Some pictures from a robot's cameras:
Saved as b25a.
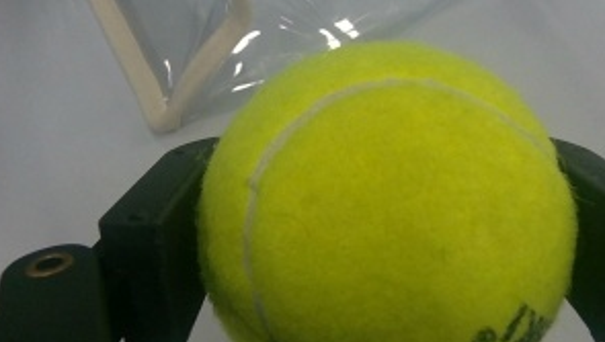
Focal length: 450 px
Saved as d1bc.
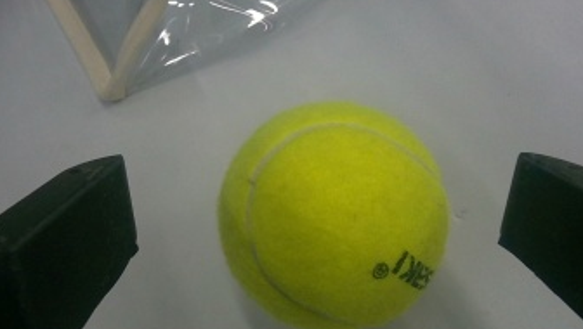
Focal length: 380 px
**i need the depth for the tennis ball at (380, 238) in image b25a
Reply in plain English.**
The tennis ball at (380, 238) in image b25a sits about 1.9 in away.

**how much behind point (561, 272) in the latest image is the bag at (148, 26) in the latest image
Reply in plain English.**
3.1 in, approximately.

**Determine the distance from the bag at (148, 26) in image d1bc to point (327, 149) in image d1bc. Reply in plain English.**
That's roughly 4.3 in.

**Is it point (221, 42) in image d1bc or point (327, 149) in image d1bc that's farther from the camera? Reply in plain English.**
It's point (221, 42) in image d1bc.

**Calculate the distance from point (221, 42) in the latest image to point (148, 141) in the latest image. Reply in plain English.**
Close to 2.3 in.

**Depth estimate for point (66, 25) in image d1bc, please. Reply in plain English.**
It's about 7.7 in away.

